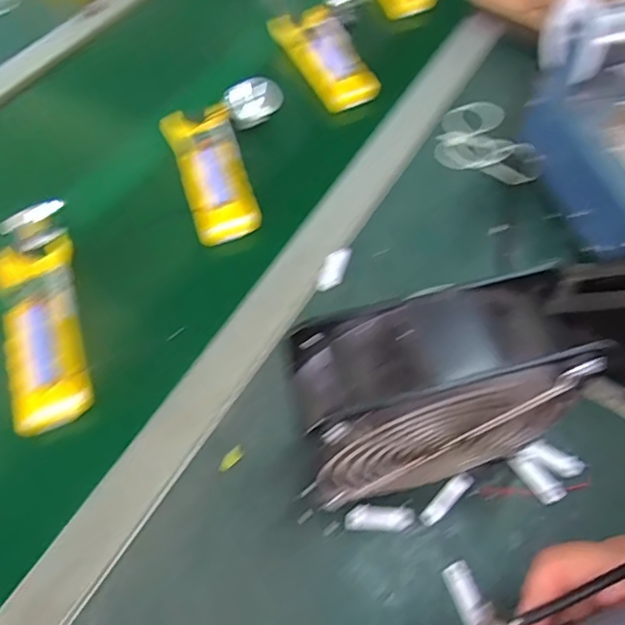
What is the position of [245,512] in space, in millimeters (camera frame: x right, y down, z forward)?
(-43, 129, 344)

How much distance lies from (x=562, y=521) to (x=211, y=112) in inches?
18.46

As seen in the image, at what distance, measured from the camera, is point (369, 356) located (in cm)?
25.2

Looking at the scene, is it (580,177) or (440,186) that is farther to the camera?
(440,186)

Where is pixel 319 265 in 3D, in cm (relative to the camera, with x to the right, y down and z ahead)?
(0.6, -3.9, 44.9)

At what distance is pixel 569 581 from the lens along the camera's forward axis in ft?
0.784

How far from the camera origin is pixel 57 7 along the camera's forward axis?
0.756 m

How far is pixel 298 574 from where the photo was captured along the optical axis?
33.0cm

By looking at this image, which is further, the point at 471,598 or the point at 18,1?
the point at 18,1

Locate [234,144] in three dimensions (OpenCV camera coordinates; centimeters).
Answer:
(-7.5, -16.1, 51.3)

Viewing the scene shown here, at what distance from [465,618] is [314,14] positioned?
0.632m

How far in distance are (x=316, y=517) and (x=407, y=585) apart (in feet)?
0.221

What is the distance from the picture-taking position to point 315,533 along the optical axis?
33.9cm

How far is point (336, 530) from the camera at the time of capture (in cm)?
34.0

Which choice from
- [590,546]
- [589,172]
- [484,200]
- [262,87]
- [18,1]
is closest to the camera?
[590,546]

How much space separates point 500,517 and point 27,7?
852 millimetres

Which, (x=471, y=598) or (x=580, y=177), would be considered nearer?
(x=471, y=598)

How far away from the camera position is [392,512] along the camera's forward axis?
0.343m

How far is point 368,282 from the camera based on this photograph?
1.474 ft

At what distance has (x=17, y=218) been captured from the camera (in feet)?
1.564

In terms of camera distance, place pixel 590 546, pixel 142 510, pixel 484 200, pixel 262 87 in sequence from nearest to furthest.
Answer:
pixel 590 546 → pixel 142 510 → pixel 484 200 → pixel 262 87

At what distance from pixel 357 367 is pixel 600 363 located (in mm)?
111

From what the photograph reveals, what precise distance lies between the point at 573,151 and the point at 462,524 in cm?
30.3
